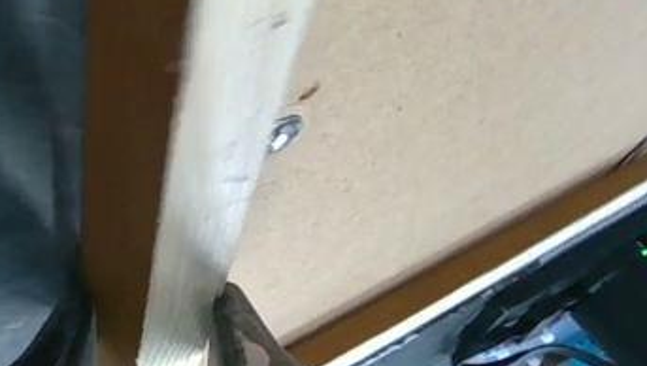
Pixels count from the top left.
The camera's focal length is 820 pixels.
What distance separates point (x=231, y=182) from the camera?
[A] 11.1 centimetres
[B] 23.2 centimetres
A
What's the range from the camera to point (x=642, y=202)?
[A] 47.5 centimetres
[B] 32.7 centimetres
A
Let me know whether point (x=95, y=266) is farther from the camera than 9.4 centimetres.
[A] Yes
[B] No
A
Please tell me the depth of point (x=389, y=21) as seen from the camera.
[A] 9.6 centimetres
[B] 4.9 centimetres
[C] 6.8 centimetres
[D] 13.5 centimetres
D
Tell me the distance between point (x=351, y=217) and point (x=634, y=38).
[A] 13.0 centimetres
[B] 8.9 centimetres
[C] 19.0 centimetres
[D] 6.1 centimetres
B
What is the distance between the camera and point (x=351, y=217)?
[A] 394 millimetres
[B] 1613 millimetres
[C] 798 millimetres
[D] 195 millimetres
D
